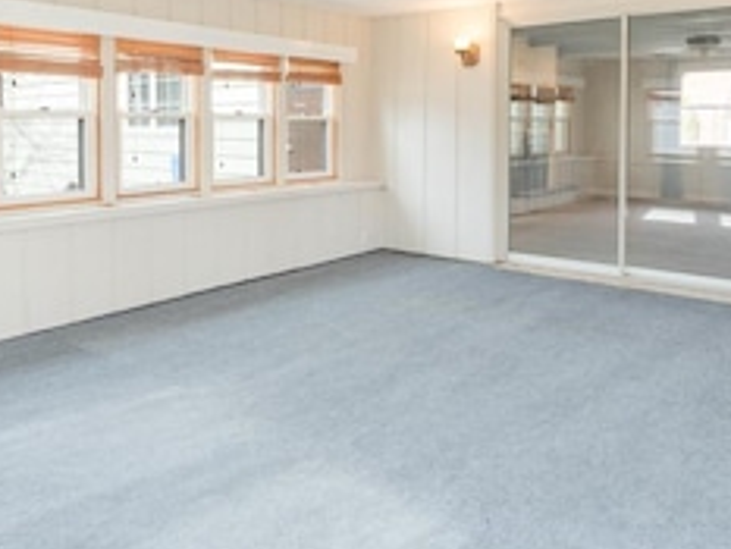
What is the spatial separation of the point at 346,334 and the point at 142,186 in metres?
1.90

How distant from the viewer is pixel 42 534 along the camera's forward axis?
2430 mm

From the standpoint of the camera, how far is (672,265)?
23.7ft

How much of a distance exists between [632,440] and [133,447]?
2128 millimetres

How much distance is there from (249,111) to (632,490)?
428 cm

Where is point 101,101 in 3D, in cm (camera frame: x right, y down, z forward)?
(-187, -121, 469)

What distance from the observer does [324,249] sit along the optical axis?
23.0 ft

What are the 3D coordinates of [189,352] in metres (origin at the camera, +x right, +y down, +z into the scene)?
(-1.08, 0.43, 4.28)

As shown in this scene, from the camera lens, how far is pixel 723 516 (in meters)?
2.99

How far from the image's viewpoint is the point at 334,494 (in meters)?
2.87

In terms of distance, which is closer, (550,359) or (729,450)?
(729,450)

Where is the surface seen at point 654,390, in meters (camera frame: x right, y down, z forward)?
(1.37, 0.51, 4.19)

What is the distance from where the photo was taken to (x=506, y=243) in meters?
7.25

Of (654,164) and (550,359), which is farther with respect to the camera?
(654,164)

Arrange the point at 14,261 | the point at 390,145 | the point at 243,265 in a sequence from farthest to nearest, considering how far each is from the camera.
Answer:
the point at 390,145 → the point at 243,265 → the point at 14,261

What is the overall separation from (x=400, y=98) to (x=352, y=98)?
483 millimetres

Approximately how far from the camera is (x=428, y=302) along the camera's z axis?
18.7 feet

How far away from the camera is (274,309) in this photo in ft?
17.5

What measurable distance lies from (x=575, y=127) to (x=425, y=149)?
5134 millimetres

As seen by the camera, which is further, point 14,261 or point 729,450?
point 14,261

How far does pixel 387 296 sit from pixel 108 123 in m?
2.49

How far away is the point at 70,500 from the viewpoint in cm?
264

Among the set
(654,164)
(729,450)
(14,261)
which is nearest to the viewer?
(729,450)
